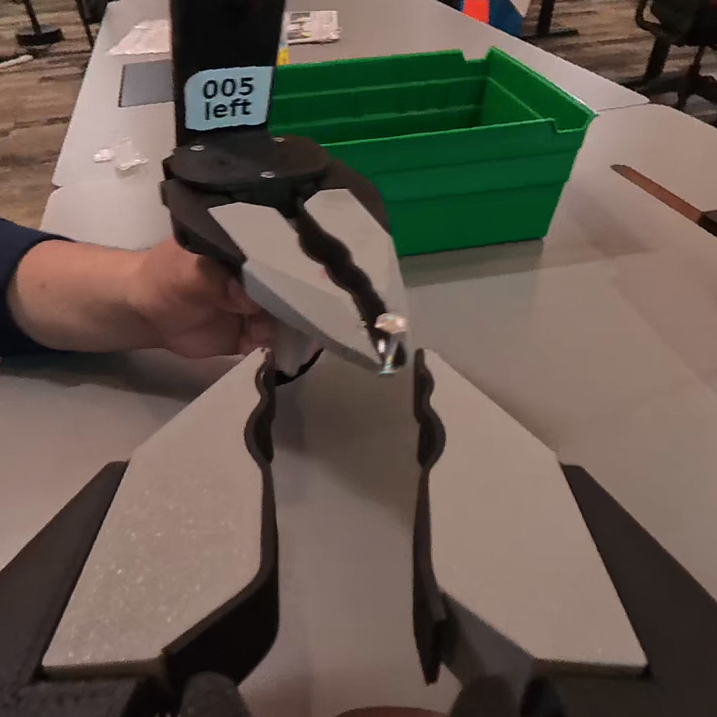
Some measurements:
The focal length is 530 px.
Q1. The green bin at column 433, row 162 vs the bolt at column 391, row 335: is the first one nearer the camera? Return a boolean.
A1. False

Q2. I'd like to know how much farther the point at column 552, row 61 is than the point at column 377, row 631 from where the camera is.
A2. Approximately 0.68 m

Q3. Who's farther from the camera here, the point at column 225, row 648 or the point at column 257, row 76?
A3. The point at column 257, row 76

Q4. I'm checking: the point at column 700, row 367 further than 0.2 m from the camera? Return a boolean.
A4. True

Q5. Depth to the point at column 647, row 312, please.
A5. Approximately 0.40 m

